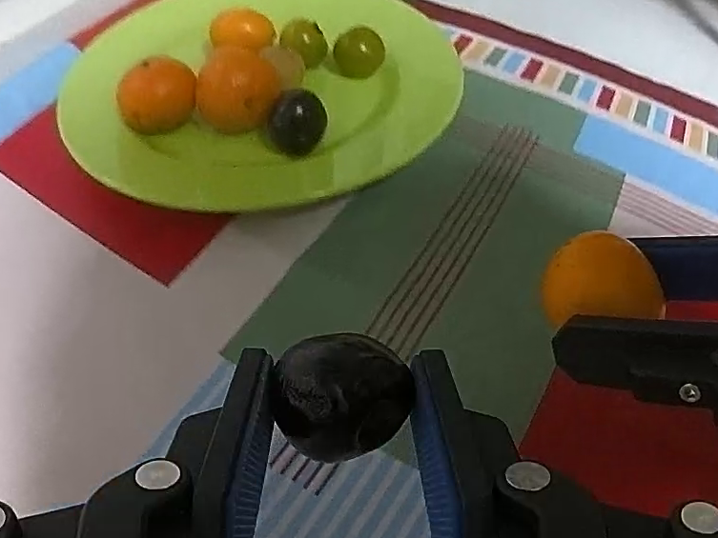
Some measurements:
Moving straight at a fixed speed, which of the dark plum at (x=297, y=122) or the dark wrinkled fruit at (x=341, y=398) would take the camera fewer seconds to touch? the dark wrinkled fruit
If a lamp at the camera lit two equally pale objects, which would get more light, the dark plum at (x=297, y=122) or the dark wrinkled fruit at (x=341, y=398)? the dark wrinkled fruit
